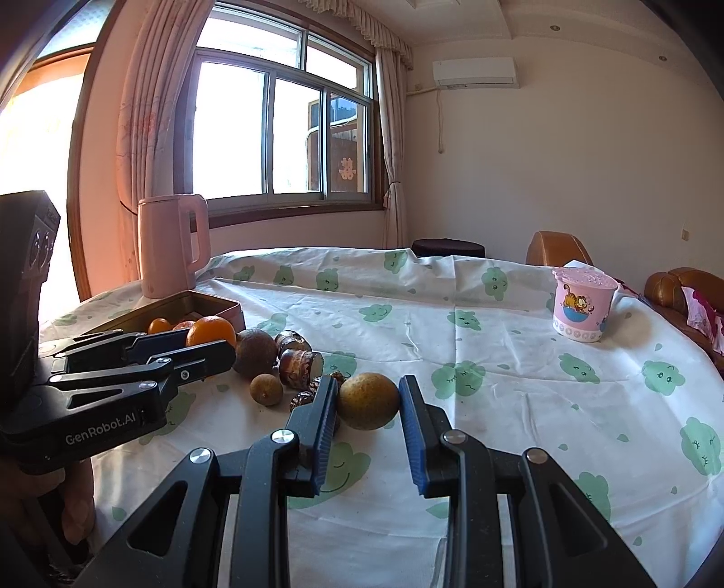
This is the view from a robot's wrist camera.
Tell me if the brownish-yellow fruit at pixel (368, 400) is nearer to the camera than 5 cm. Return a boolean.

false

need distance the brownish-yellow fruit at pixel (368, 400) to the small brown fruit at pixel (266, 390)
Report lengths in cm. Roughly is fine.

13 cm

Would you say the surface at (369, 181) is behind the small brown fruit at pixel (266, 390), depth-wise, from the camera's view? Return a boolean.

true

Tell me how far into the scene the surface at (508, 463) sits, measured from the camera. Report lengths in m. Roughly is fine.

0.07 m

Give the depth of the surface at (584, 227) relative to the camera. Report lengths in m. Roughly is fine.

1.71 m

